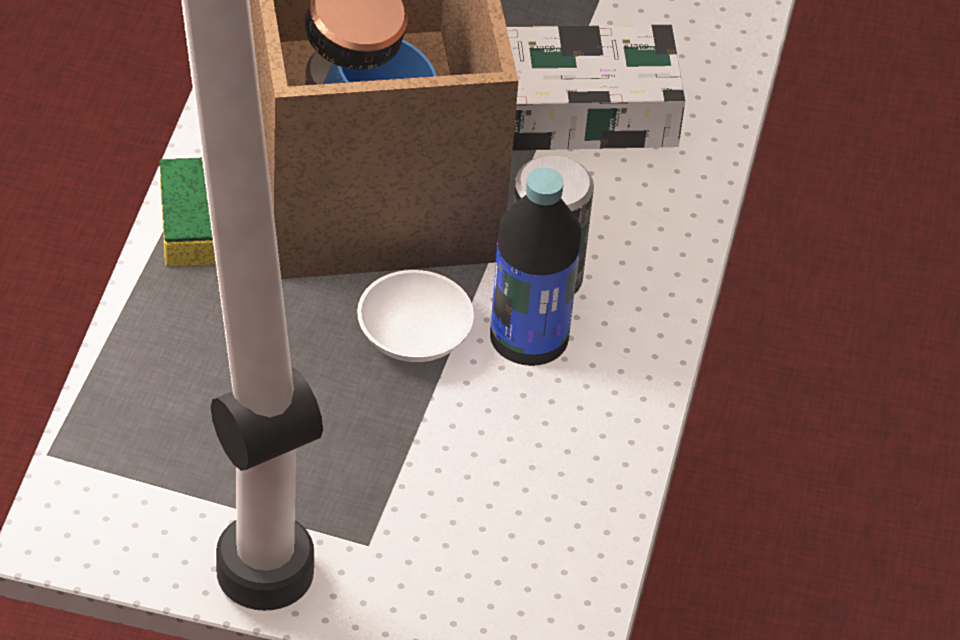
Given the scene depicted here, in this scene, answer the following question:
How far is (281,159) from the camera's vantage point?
2.688 m

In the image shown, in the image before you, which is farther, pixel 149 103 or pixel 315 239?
pixel 149 103

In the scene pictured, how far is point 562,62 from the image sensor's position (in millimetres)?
2909

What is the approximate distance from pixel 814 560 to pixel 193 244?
1036 millimetres

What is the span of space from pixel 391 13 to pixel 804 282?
1.163 meters

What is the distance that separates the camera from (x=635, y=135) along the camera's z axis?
114.73 inches

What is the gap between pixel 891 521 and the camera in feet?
11.795

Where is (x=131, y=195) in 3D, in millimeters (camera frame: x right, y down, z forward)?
(-413, -147, 3857)

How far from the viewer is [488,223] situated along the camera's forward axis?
278.6 centimetres

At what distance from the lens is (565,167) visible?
273.7 cm

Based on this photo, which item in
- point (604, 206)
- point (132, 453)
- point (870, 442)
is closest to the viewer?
point (132, 453)

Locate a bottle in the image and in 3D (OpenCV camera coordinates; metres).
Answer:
(535, 273), at (0.045, -0.038, 2.664)

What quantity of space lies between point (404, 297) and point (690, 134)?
1.108 feet

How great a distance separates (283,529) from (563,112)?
1.810ft

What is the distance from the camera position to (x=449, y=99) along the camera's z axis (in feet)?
8.746

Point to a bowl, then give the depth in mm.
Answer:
(415, 315), 2774 mm

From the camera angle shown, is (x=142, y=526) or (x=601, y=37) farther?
(x=601, y=37)

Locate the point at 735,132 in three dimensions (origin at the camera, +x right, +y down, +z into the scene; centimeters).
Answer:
(23.1, -17.0, 294.9)

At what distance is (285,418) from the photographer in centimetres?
242.0
